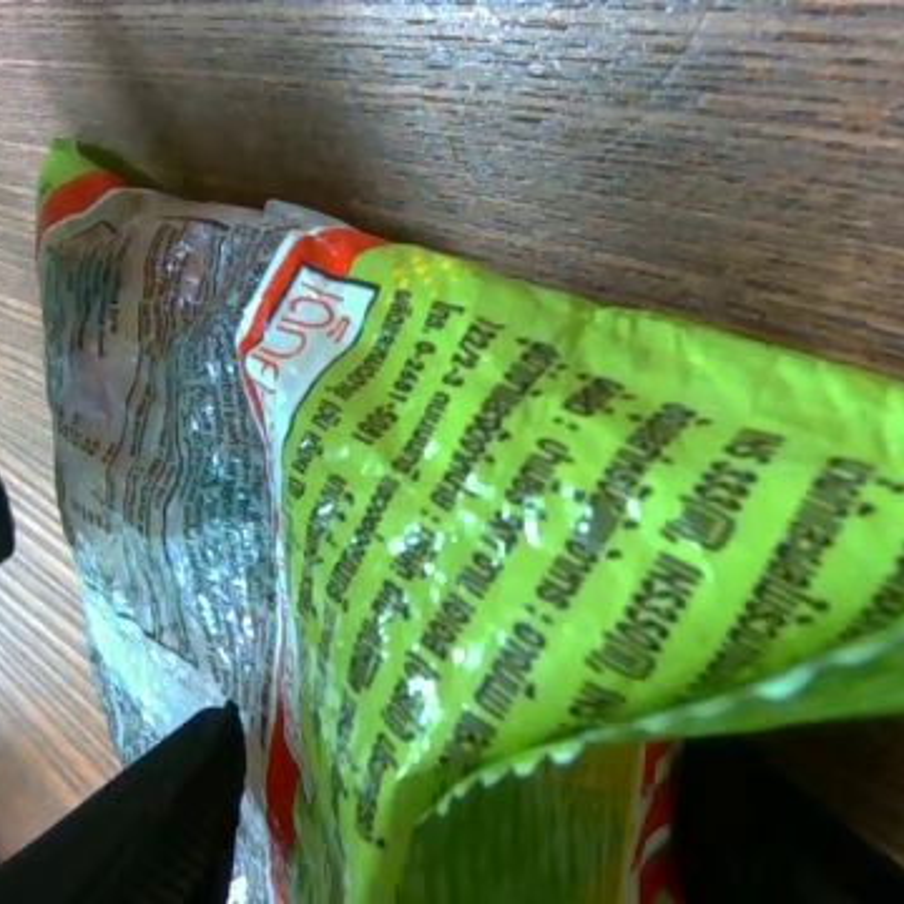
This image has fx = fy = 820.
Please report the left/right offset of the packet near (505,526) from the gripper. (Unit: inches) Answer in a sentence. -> Compared with the fingertips, the packet near (505,526) sits off to the side by 0.2 in right.
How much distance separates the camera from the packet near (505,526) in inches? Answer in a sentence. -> In this image, the depth of the packet near (505,526) is roughly 2.8 in.
